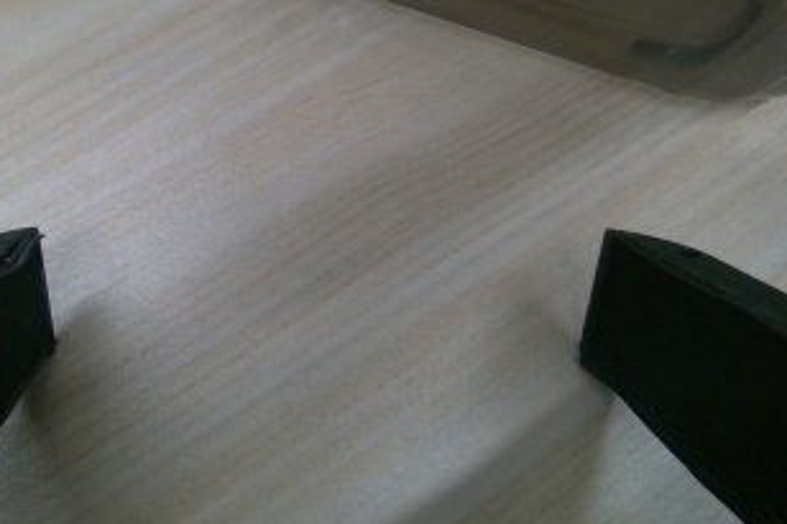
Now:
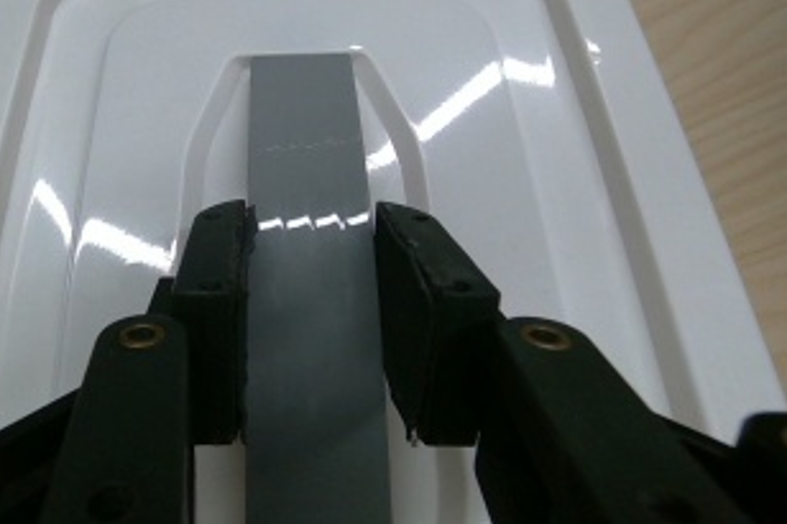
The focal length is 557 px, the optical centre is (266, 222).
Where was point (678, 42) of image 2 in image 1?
out of view
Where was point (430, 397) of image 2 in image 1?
on the gripper
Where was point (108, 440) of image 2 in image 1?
on the gripper
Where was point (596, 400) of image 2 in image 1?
on the gripper
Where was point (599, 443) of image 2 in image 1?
on the gripper
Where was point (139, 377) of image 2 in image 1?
on the gripper
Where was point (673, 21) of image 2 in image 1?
out of view
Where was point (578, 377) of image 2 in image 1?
on the gripper
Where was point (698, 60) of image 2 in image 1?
out of view
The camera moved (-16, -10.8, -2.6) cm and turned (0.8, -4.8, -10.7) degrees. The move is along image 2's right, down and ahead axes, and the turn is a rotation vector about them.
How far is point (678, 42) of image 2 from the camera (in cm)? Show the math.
Same point in image 1: out of view, so can't triangulate
Depth by eye ≈ 22.6 cm
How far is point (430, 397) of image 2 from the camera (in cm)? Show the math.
Same point in image 1: it moves with the camera, so can't triangulate
Depth by eye ≈ 7.4 cm
